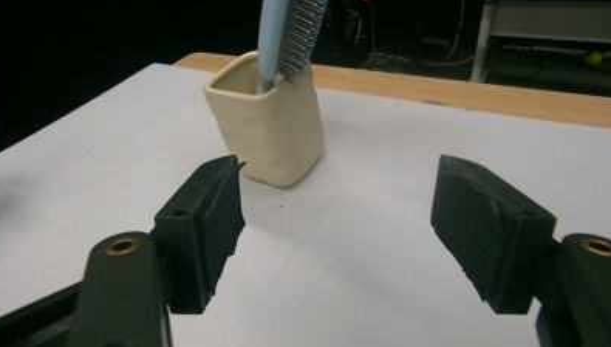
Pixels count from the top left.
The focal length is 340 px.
Distance of point (141, 202) from the lens? Use inches.
14.3
depth check: point (486, 233) beyond point (597, 53)? (yes/no)
No
Please report the distance between the lens and point (356, 129). Use inches.
15.4
